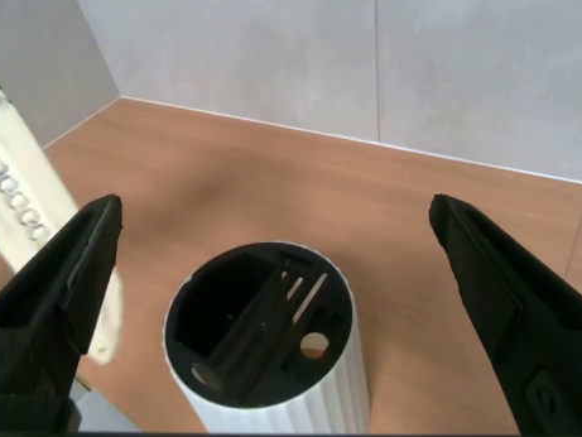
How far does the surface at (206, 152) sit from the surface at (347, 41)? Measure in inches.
Around 14.7 inches

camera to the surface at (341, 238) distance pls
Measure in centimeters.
Around 64.3 centimeters

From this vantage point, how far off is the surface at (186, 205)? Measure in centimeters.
Around 76.7 centimeters

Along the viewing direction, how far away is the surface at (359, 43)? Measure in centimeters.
Around 65.6 centimeters

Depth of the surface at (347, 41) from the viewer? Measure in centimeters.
Around 66.2 centimeters

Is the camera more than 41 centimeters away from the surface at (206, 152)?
Yes

